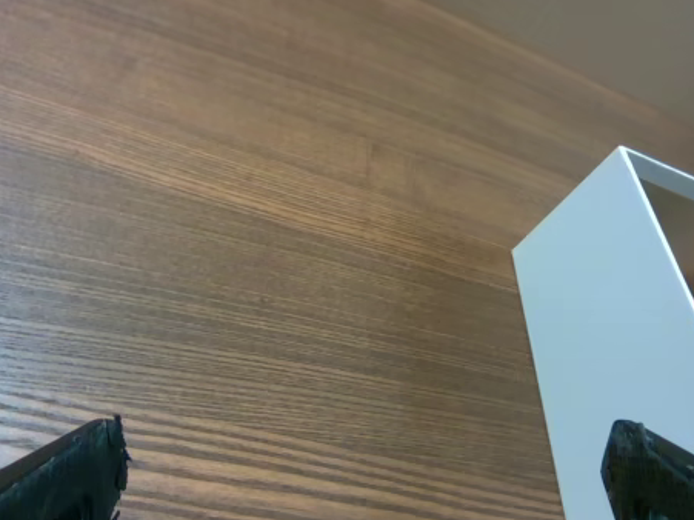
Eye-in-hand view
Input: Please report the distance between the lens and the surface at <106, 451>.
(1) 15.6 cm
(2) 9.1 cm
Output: 2
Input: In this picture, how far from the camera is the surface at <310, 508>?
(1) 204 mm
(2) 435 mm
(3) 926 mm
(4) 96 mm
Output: 1
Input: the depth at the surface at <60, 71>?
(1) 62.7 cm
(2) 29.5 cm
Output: 2
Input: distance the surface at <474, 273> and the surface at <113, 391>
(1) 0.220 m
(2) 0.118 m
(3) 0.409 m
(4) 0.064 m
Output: 1
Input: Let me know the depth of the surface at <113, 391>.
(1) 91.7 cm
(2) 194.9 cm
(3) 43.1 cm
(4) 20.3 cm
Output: 4
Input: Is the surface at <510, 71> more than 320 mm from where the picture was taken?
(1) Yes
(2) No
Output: 1
